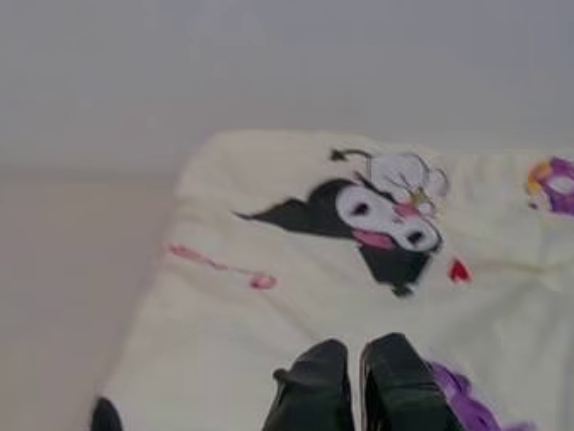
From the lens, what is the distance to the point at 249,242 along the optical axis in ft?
2.231

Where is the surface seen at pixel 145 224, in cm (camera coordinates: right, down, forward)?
(-16.9, 1.1, 82.8)

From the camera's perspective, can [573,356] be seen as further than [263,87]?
No

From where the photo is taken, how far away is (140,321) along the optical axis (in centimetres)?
59.0

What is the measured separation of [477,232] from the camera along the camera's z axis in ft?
2.355

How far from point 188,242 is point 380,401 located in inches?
24.61

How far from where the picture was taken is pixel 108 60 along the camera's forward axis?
2.914 ft

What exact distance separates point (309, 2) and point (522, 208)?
34.3 cm

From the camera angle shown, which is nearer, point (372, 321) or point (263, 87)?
point (372, 321)

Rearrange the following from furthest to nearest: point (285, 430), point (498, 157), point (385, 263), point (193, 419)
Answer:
point (498, 157)
point (385, 263)
point (193, 419)
point (285, 430)

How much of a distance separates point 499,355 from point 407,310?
0.283ft

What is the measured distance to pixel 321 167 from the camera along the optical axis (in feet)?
2.620

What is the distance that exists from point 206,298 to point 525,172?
41.4cm

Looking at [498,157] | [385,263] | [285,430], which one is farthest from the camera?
[498,157]

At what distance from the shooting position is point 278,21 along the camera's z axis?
0.849m

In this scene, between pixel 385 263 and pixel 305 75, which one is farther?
pixel 305 75

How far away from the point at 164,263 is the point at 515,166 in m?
0.422

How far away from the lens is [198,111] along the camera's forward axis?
0.900 m

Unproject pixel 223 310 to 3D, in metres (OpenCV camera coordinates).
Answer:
(-0.054, 0.081, 0.582)

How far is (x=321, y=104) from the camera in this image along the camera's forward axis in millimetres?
880

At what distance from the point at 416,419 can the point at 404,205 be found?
693mm

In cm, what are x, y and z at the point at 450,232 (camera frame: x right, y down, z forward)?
(16.9, 1.8, 71.7)

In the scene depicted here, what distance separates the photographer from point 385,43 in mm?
841
